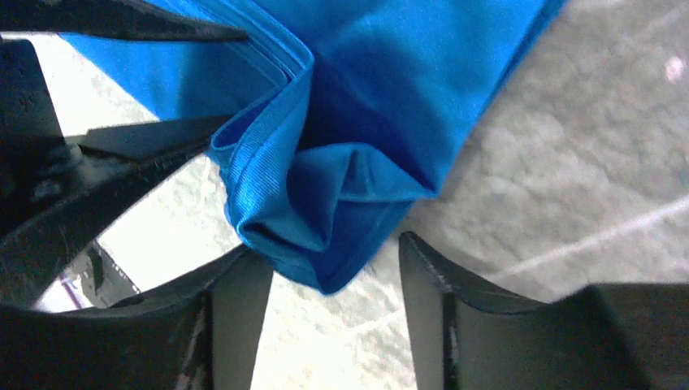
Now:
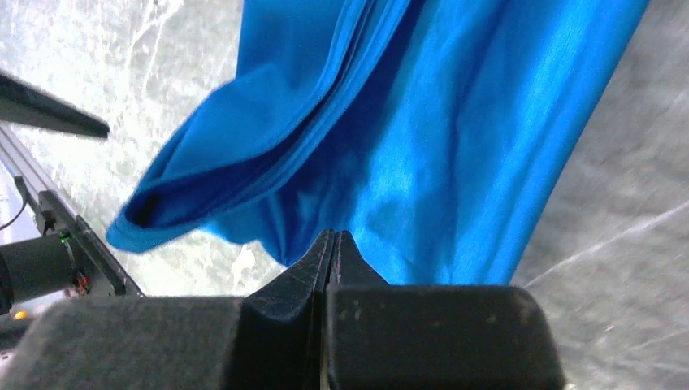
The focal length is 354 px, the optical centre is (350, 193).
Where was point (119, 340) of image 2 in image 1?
on the gripper
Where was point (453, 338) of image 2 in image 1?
on the gripper
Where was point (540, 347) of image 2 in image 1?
on the gripper
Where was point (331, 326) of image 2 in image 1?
on the gripper
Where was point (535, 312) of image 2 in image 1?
on the gripper
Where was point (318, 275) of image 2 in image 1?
on the gripper
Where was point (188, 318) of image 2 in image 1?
on the gripper
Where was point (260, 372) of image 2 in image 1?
on the gripper
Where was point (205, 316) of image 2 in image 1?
on the gripper
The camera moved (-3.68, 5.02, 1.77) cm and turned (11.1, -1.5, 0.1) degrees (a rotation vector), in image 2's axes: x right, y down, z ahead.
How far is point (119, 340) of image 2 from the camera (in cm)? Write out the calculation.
In image 1: it moves with the camera, so can't triangulate
Depth by eye ≈ 3.1 cm
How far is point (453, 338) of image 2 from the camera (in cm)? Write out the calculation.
In image 1: it moves with the camera, so can't triangulate
Depth by eye ≈ 3.1 cm
